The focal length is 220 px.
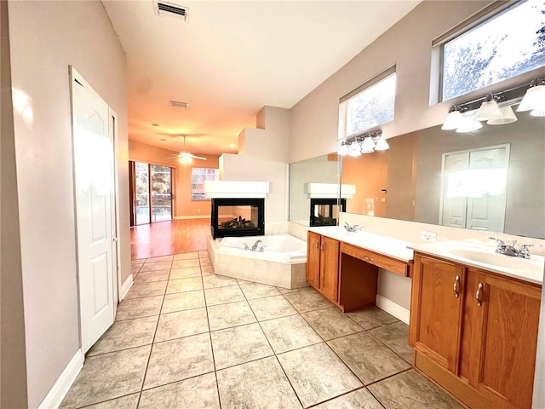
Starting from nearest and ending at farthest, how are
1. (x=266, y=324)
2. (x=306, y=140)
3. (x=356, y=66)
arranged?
(x=266, y=324) < (x=356, y=66) < (x=306, y=140)

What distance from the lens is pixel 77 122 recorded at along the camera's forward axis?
1.62 m

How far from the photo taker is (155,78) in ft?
11.1

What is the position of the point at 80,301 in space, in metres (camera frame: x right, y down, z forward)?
(-1.47, 0.74, 1.67)

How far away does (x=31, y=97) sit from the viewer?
1.16 m

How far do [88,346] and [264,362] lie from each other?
143cm

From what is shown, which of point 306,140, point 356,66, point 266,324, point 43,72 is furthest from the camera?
point 306,140

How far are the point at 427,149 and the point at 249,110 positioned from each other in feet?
11.8

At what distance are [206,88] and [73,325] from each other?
3518 mm

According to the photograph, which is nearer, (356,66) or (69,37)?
(69,37)

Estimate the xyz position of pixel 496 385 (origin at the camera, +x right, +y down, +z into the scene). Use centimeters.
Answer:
(120, 97, 117)

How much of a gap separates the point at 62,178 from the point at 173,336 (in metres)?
1.57

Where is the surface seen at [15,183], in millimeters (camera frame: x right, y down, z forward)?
(-1245, -101, 1061)

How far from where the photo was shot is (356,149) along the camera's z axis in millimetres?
2828

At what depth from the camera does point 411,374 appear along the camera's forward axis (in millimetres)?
1613

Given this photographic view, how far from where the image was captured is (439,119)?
6.08 ft

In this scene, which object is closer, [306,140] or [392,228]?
[392,228]

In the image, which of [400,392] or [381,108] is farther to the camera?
[381,108]

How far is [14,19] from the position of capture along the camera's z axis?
1052 mm

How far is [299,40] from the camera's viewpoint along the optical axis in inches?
98.0

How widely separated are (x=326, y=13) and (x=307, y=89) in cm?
162

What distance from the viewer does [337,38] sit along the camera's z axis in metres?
2.44

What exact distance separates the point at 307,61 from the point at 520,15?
6.47 feet
